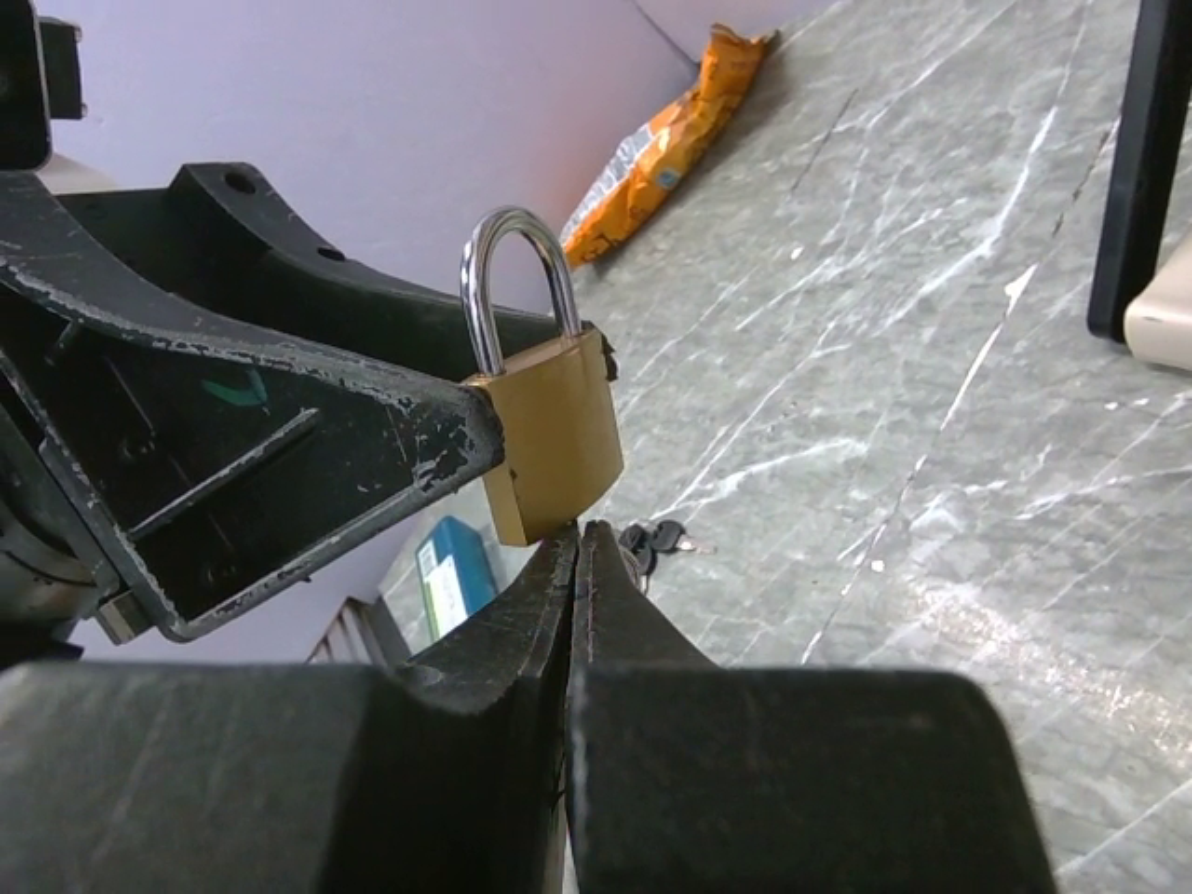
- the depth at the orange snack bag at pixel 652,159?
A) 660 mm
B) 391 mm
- A) 660 mm
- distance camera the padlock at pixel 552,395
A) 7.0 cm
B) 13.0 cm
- B) 13.0 cm
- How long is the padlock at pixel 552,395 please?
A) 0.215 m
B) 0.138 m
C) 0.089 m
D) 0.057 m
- D) 0.057 m
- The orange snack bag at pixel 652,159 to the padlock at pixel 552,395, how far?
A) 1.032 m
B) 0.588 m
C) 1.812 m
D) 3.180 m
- B) 0.588 m
